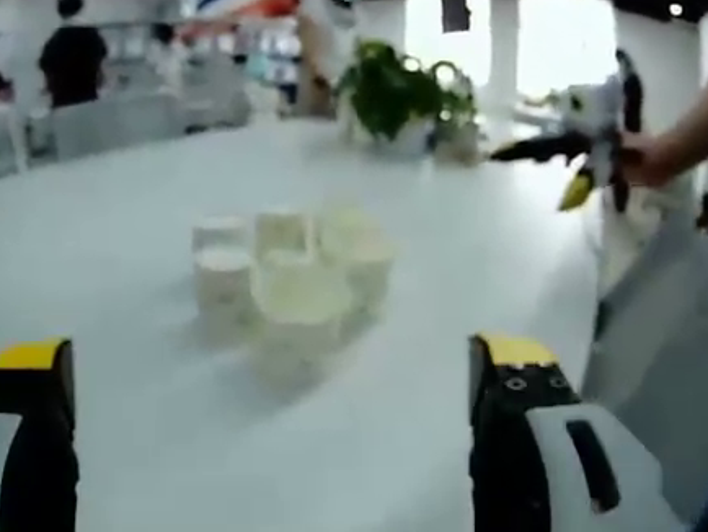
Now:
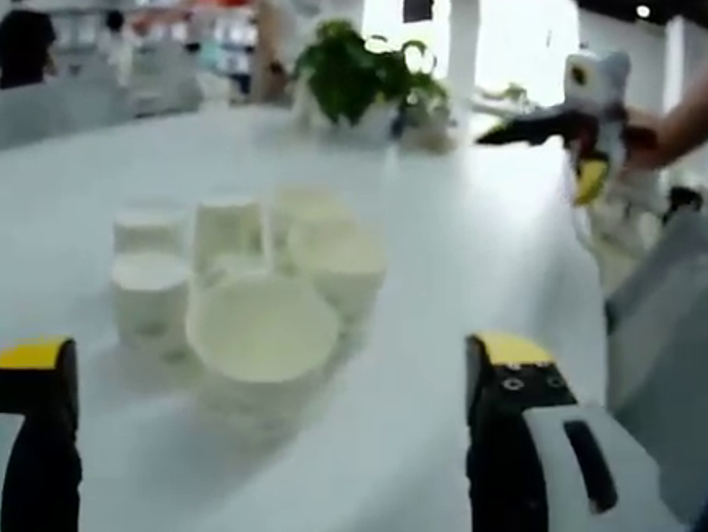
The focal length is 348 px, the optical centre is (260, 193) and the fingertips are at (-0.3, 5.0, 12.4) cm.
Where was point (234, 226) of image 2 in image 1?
[286, 230]
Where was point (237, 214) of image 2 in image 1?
[288, 221]
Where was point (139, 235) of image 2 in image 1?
[214, 235]
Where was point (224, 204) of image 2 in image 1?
[278, 213]
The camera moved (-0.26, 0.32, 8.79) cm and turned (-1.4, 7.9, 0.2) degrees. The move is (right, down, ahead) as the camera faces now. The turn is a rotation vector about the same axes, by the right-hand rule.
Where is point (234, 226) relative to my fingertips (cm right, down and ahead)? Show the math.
Match in image 1: (286, 230)
Lens distortion: small
With the camera's turn undone = (286, 230) rotated by (1.4, -7.9, -0.2) degrees = (238, 221)
Parallax in y = 221 − 226 = -5 px, too small to triangulate
Depth by eye ≈ 29.0 cm
Right of the camera = (x − centre x) × depth ÷ focal length = (234 − 260) × 29.0 ÷ 348 = -2.2 cm
Down from the camera = (y − centre y) × depth ÷ focal length = (226 − 193) × 29.0 ÷ 348 = 2.8 cm
Offset = (right, down, depth) − fingertips = (-2.2, 2.8, 29.0) − (-0.3, 5.0, 12.4) = (-1.9, -2.2, 16.6) cm
Between the fingers? no
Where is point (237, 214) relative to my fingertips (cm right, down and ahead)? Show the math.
Match in image 1: (288, 221)
Lens distortion: small
With the camera's turn undone = (288, 221) rotated by (1.4, -7.9, -0.2) degrees = (240, 212)
Parallax in x = 240 − 237 = 3 px, too small to triangulate
Depth by eye ≈ 29.1 cm
Right of the camera = (x − centre x) × depth ÷ focal length = (237 − 260) × 29.1 ÷ 348 = -1.9 cm
Down from the camera = (y − centre y) × depth ÷ focal length = (214 − 193) × 29.1 ÷ 348 = 1.8 cm
Offset = (right, down, depth) − fingertips = (-1.9, 1.8, 29.1) − (-0.3, 5.0, 12.4) = (-1.6, -3.2, 16.7) cm
Between the fingers? no
